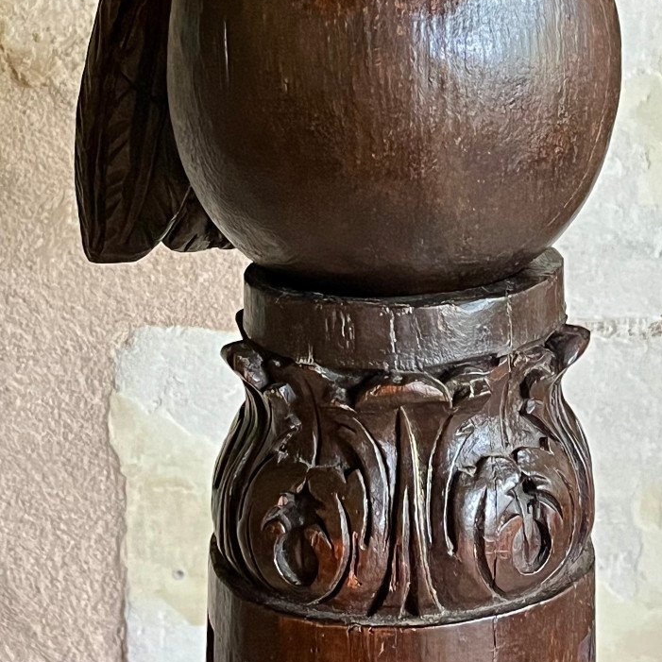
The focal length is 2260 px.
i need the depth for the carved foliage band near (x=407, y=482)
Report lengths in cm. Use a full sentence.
The camera sees the carved foliage band near (x=407, y=482) at a depth of 122.5 cm.
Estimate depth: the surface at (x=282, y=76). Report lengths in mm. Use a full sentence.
From the viewpoint of this photo, the surface at (x=282, y=76) is 1154 mm away.
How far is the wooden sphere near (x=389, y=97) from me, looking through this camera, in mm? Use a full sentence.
From the viewpoint of this photo, the wooden sphere near (x=389, y=97) is 1147 mm away.
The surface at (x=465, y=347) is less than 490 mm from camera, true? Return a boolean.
false
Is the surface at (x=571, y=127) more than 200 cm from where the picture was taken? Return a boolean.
false
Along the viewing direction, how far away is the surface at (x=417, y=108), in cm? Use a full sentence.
In this image, the depth of the surface at (x=417, y=108) is roughly 114.8 cm.
